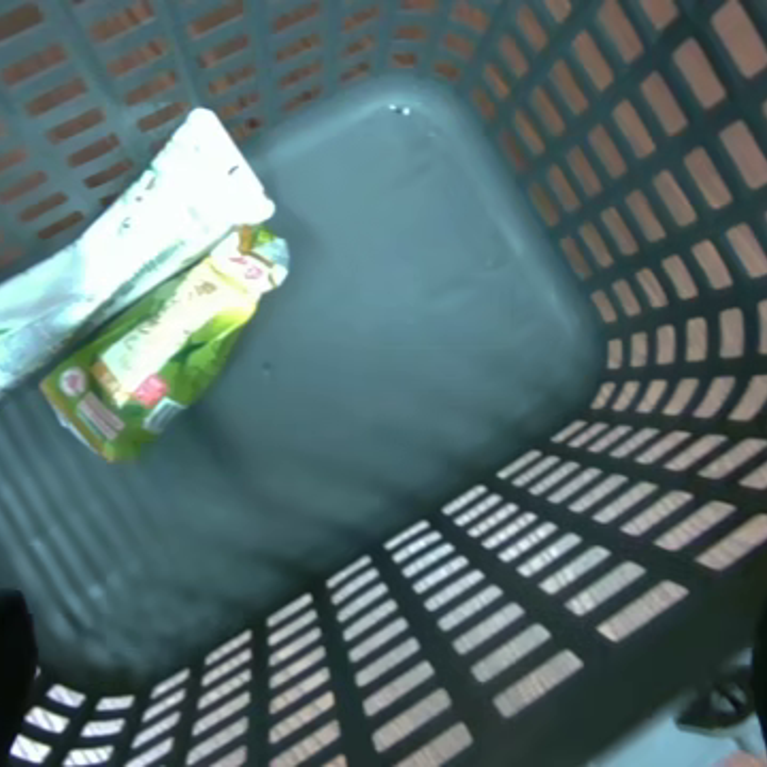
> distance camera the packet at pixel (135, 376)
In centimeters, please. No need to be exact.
It's about 33 cm away.
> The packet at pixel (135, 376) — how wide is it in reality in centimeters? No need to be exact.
Something like 5 cm.
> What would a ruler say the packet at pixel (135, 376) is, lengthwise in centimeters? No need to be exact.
around 14 cm
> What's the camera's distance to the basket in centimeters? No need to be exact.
It's about 36 cm away.
